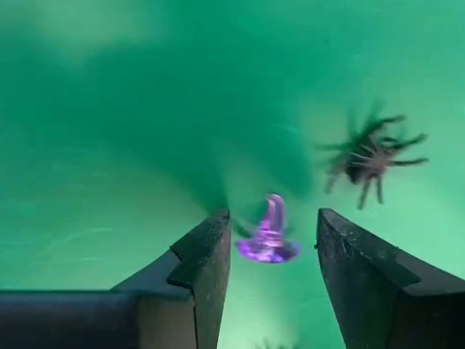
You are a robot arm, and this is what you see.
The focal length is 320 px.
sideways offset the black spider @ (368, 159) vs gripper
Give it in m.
0.030 right
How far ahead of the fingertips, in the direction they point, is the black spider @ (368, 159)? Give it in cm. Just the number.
0.8
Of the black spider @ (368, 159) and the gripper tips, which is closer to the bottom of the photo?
the gripper tips
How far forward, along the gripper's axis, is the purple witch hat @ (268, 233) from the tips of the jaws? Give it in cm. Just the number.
0.9
